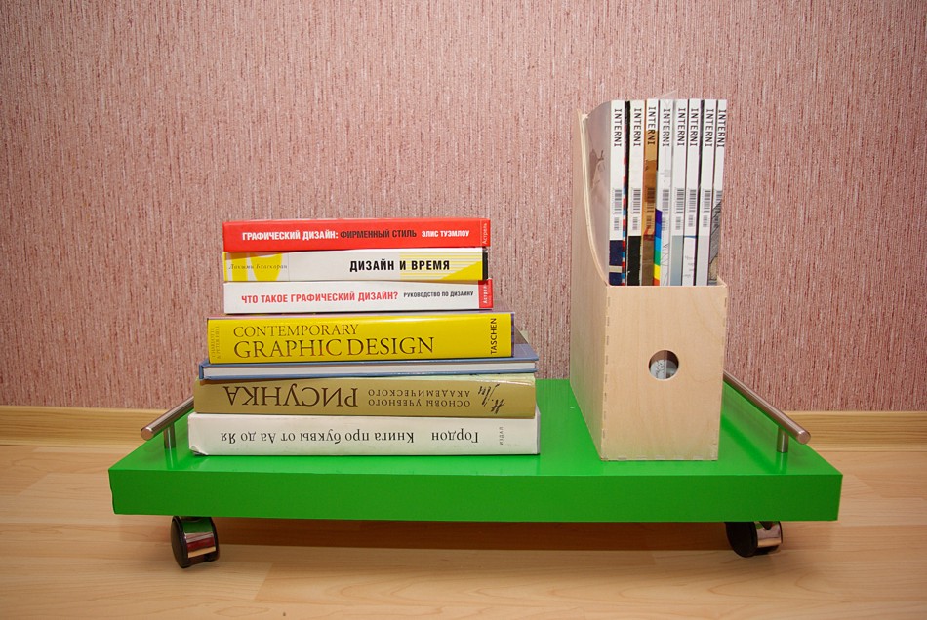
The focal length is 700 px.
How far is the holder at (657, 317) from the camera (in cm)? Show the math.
Edges: (576, 115), (716, 459)
Actual size ≈ 36.1 cm
Size in pixels = √((716 − 576)² + (459 − 115)²) = 371 px
Depth = focal length × actual size ÷ size in pixels = 700 × 36.1 ÷ 371 = 68.1 cm
